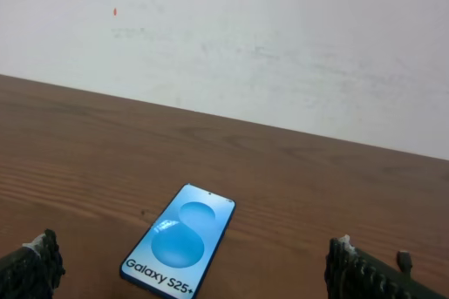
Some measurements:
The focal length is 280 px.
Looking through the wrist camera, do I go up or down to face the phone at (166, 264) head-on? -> down
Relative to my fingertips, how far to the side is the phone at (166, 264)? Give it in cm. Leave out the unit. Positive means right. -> -2.9
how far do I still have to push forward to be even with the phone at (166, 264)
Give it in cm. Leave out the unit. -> 12.5
